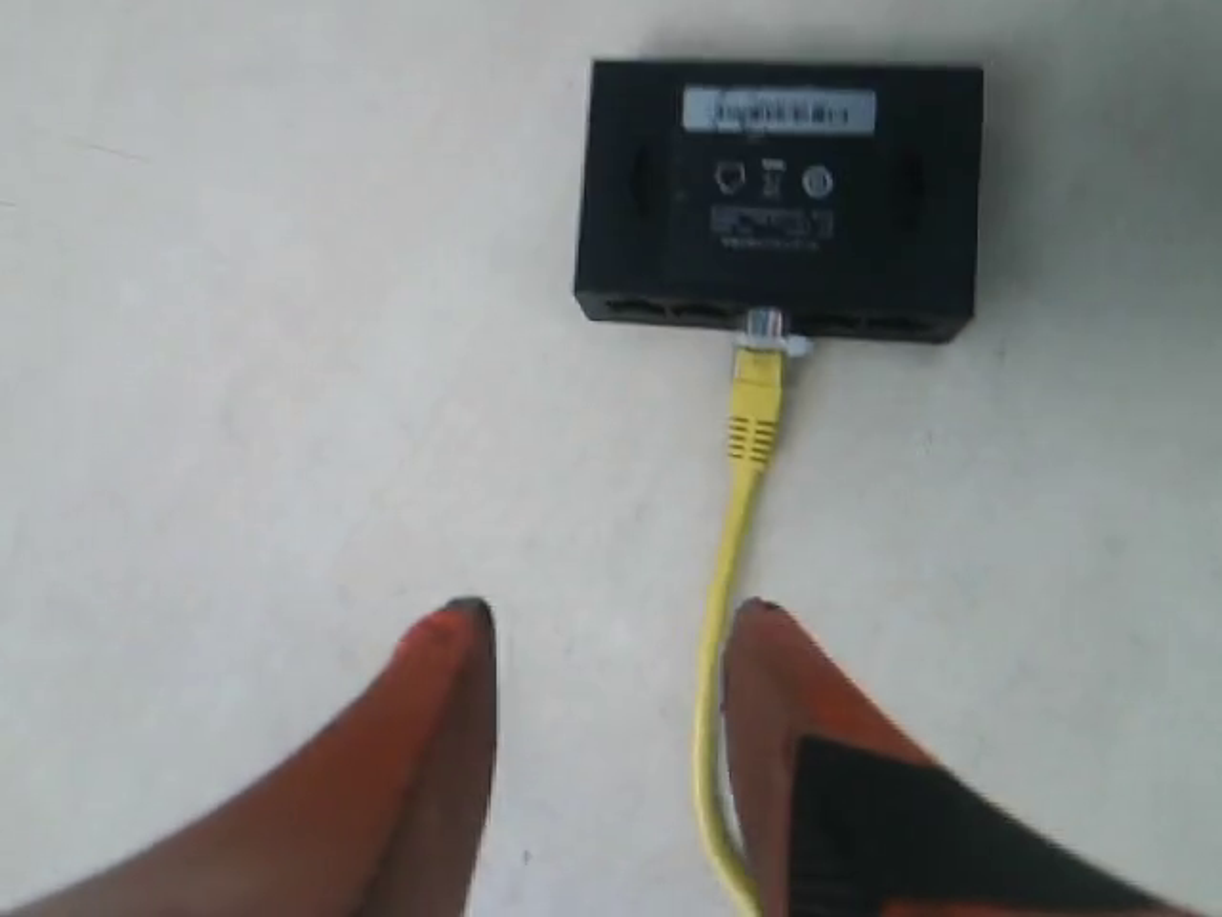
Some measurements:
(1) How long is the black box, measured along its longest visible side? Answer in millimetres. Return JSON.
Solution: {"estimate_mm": 81}
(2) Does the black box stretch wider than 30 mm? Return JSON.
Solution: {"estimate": true}
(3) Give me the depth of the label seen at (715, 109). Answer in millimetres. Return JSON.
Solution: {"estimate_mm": 200}
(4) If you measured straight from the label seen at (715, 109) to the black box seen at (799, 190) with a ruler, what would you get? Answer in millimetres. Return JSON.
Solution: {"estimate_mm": 25}
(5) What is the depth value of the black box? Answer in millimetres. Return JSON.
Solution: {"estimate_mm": 196}
